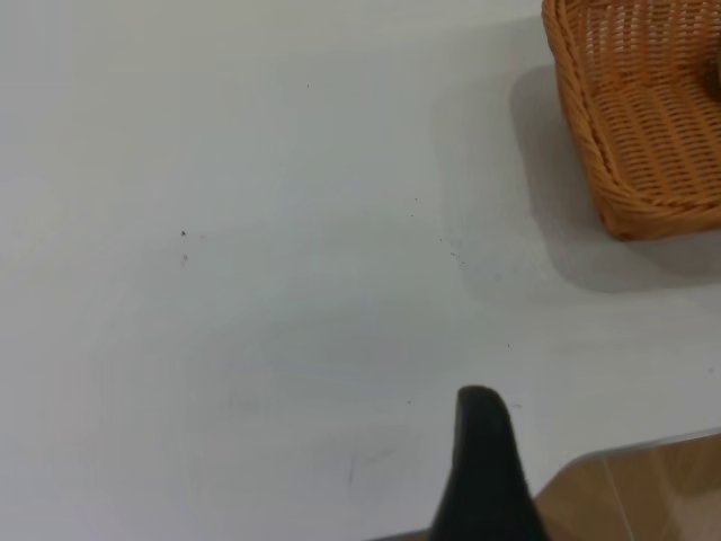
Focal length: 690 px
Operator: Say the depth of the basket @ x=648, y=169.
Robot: 19.4 in
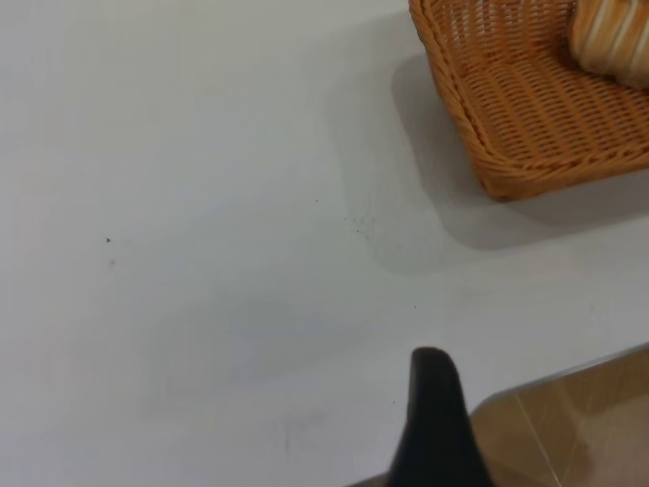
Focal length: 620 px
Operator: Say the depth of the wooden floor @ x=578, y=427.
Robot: 42.2 in
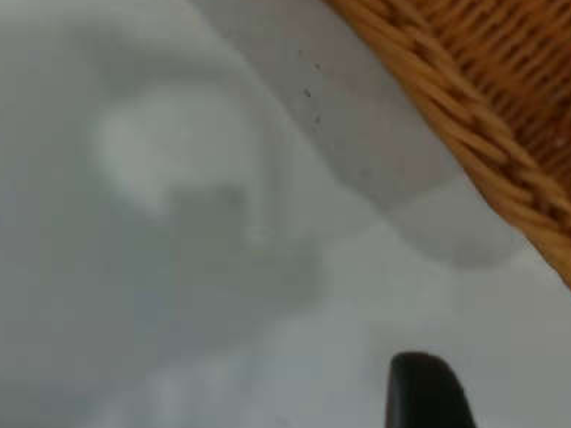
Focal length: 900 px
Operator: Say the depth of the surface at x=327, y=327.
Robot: 12.4 in
